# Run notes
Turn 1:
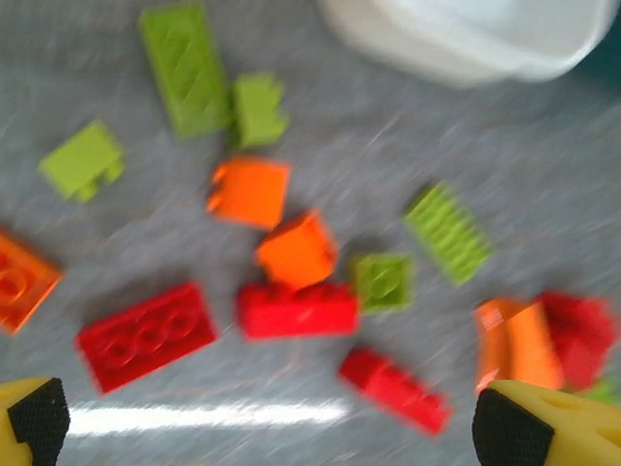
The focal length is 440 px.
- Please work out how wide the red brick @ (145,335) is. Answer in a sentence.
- Edge to edge, the red brick @ (145,335) spans 3.4 centimetres.
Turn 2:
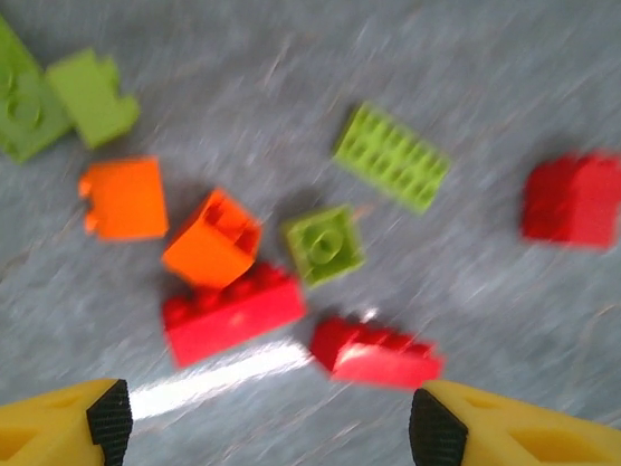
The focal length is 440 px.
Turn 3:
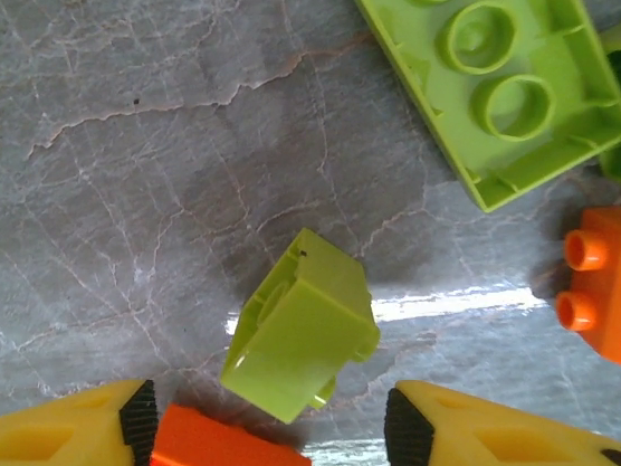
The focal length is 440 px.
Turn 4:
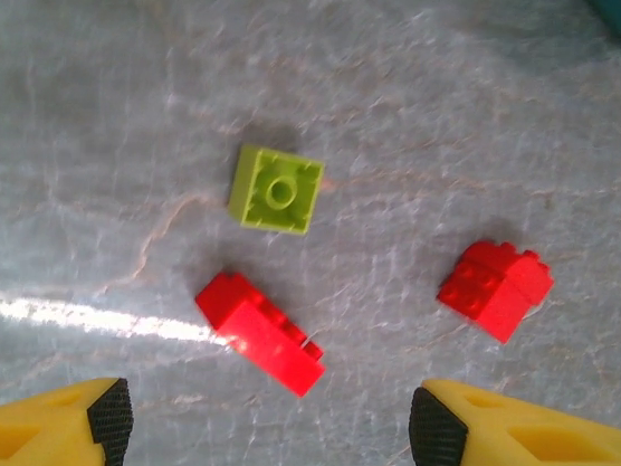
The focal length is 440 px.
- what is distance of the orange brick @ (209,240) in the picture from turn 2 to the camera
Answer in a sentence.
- The camera sees the orange brick @ (209,240) in the picture from turn 2 at a depth of 19.1 centimetres.
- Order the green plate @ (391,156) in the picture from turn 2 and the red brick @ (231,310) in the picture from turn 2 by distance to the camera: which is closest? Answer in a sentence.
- When the green plate @ (391,156) in the picture from turn 2 and the red brick @ (231,310) in the picture from turn 2 are compared by distance to the camera, the closer is the red brick.
